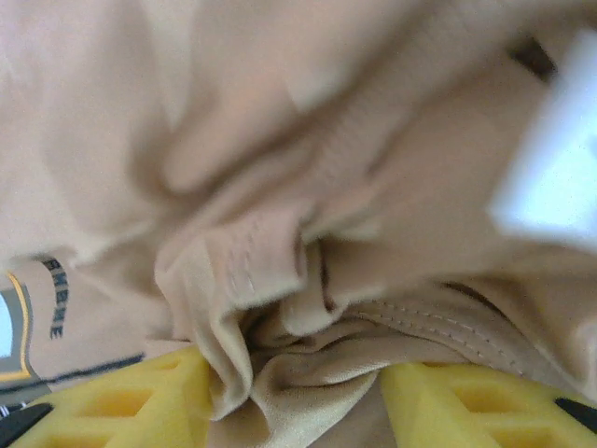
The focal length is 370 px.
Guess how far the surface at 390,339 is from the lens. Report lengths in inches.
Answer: 3.2 in.
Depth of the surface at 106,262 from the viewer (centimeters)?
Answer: It's about 10.9 cm away.
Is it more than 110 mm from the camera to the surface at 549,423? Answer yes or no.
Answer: No.
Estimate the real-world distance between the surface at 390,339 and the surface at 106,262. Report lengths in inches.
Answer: approx 3.3 in
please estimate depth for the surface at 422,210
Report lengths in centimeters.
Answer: About 7.0 cm from the camera.
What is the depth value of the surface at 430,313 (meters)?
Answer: It's 0.077 m away.
